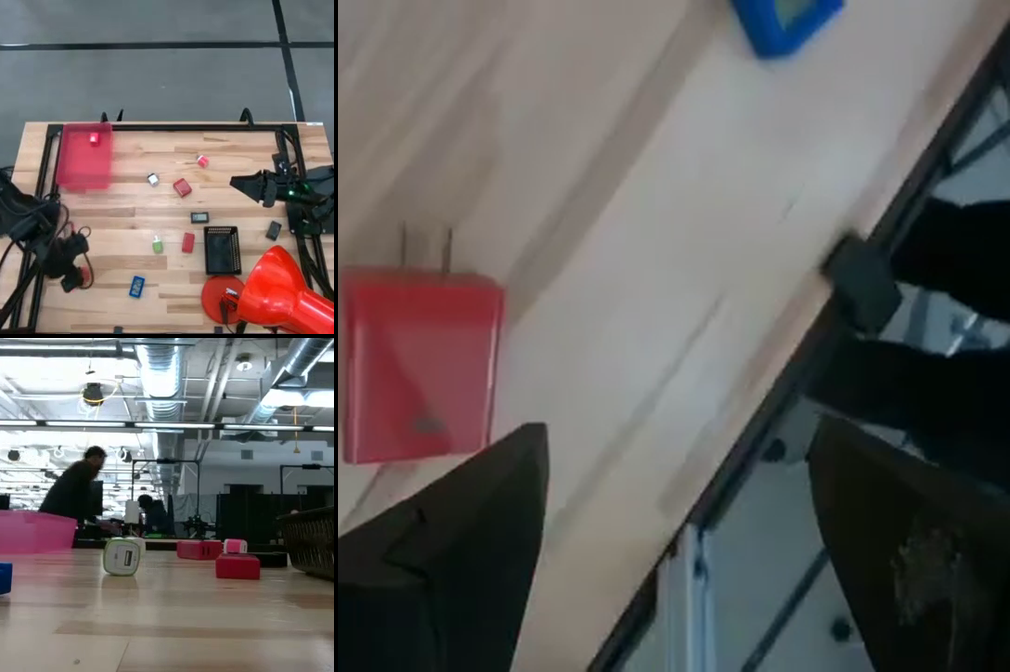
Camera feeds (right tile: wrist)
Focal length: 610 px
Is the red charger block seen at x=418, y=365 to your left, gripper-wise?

Yes.

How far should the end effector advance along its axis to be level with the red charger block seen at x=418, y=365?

2.9 in.

